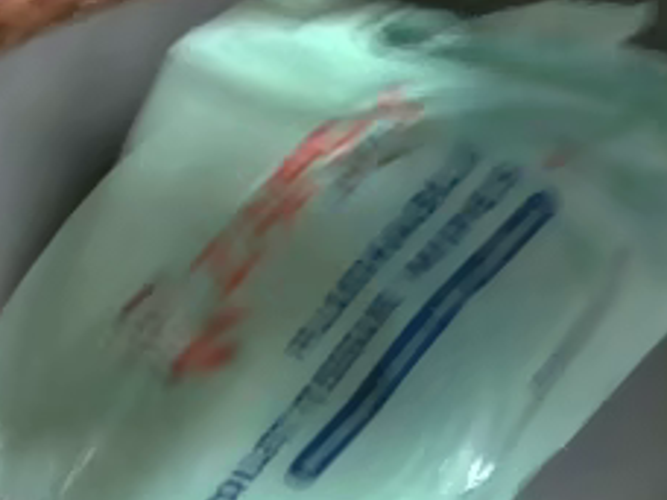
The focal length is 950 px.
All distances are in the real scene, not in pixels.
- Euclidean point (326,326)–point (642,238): 4.1 cm
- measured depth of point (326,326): 12.0 cm
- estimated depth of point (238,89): 12.6 cm
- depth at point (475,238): 12.1 cm
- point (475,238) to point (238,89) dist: 3.6 cm
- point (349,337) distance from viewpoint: 12.1 cm
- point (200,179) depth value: 12.4 cm
